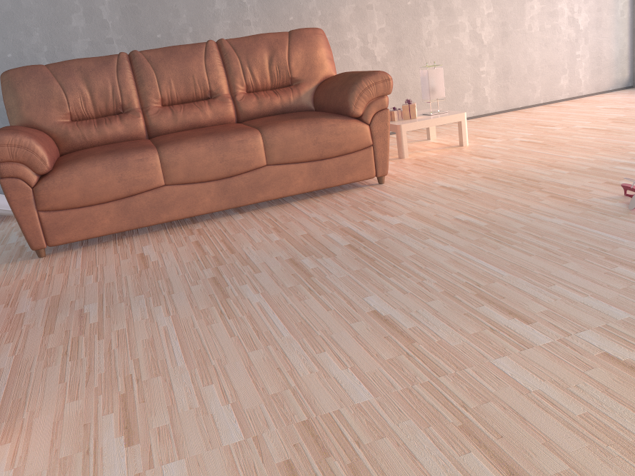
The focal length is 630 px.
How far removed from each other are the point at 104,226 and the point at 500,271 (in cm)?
206

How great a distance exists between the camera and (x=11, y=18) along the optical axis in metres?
4.47

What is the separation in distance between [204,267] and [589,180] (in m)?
1.97

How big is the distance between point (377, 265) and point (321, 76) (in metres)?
2.11

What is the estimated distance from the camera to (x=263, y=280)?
97.3 inches

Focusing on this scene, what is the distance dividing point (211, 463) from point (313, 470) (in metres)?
0.24

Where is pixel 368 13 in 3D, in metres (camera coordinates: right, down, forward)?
(0.42, -1.87, 5.27)

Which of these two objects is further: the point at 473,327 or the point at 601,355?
the point at 473,327

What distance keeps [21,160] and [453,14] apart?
3.89 meters

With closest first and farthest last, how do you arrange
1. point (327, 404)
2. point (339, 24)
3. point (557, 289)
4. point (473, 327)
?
point (327, 404)
point (473, 327)
point (557, 289)
point (339, 24)

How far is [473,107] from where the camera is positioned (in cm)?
579

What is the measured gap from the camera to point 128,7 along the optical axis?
4.69 m

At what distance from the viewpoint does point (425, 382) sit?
5.23 feet

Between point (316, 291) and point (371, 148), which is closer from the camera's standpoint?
point (316, 291)

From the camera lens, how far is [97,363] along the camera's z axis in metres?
1.97

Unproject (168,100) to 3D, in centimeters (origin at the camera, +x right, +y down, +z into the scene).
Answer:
(-92, -85, 394)

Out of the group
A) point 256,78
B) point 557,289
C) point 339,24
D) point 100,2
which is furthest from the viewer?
point 339,24

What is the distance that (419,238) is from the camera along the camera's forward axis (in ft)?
8.84

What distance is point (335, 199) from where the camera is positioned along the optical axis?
3580 millimetres

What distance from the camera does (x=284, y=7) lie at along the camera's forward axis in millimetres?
5041

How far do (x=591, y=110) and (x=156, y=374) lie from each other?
469 centimetres

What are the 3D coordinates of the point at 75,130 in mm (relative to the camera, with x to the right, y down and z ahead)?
(-1416, -627, 3722)

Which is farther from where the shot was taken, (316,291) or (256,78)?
(256,78)
